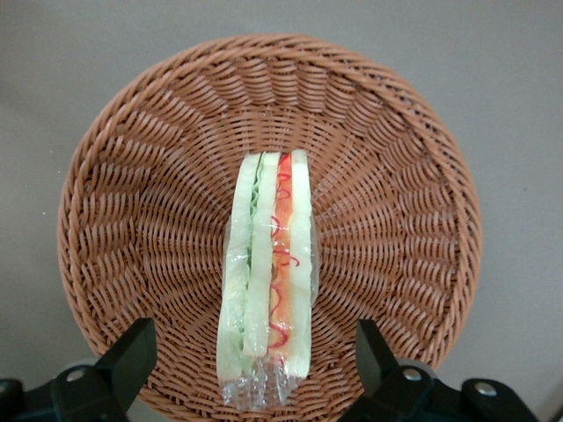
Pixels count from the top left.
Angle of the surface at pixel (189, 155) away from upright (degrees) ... 87°
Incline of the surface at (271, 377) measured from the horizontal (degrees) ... 20°
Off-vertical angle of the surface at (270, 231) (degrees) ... 51°
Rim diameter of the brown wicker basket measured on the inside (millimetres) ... 263 mm
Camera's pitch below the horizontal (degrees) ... 81°
